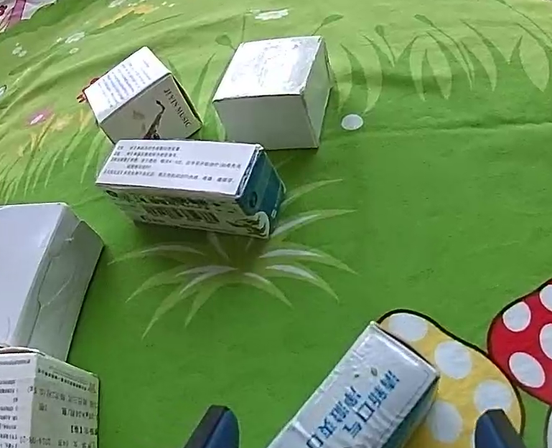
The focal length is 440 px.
Operator: How much further from the camera does the surface at [39, 64] appear to be than the surface at [431, 202]?
Robot: 18.8 cm.
Operator: How far is the surface at [57, 428] from where the picture was taken?
Robot: 13.0 cm.
Operator: Distance of the surface at [57, 428] relative to the surface at [39, 64]?
Robot: 34.7 cm.
Operator: I need to know which is nearer the camera, the surface at [507, 383] or the surface at [224, 272].
Robot: The surface at [507, 383].
